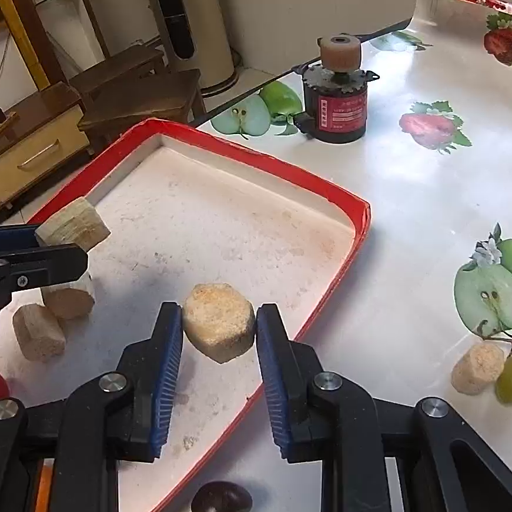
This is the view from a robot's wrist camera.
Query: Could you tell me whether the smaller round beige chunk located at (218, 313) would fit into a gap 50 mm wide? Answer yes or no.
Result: Yes
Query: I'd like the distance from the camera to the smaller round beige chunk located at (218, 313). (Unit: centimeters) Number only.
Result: 11.6
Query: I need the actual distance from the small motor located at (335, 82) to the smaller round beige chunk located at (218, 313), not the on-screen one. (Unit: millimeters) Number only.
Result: 236
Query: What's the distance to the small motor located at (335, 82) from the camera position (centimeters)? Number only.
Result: 27.4
